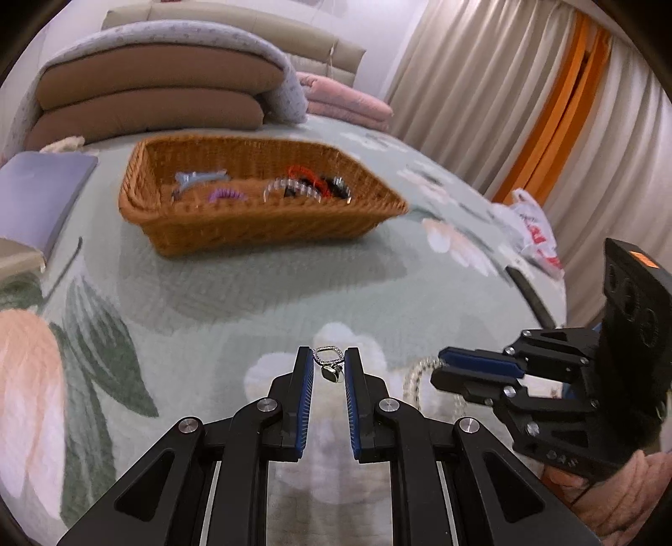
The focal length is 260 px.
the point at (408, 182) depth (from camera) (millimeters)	634
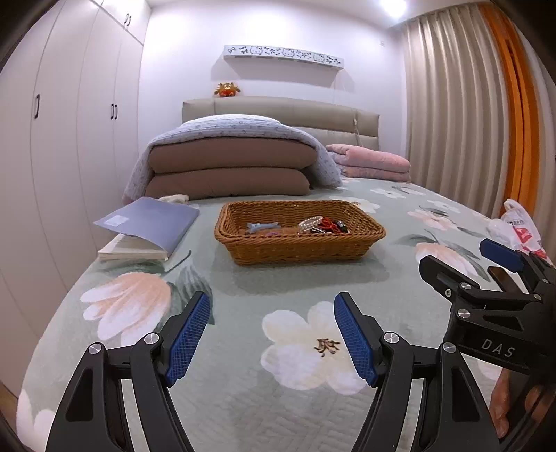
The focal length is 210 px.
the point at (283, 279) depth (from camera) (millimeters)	327
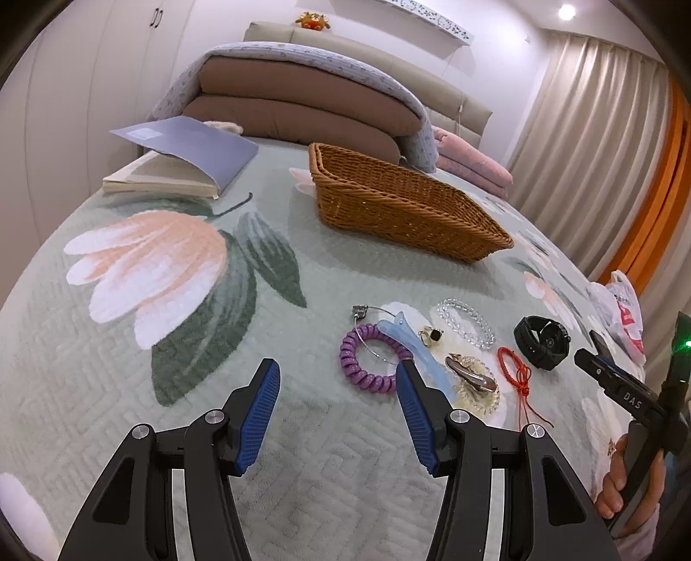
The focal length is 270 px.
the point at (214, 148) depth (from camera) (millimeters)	325
